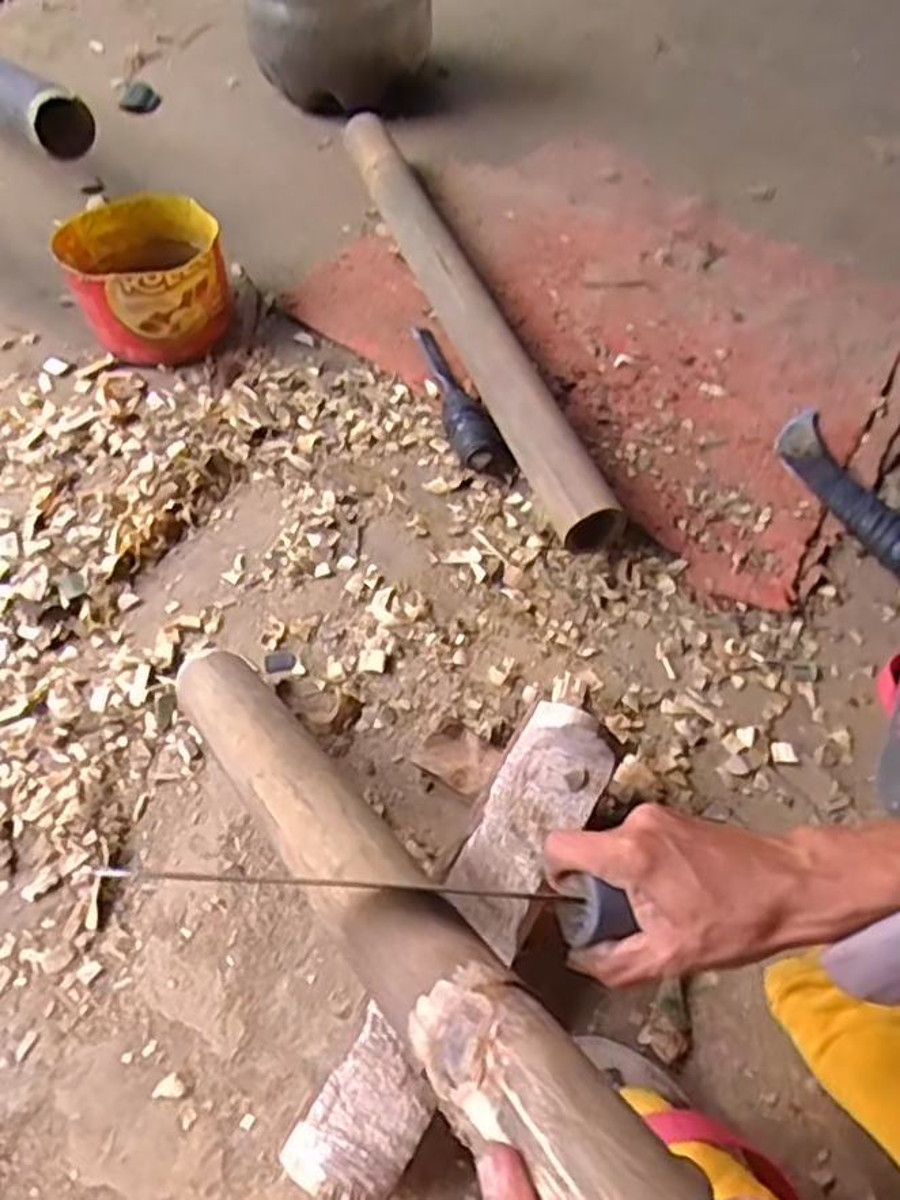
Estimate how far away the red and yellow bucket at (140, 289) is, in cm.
87.5
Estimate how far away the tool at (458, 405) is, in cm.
81.7
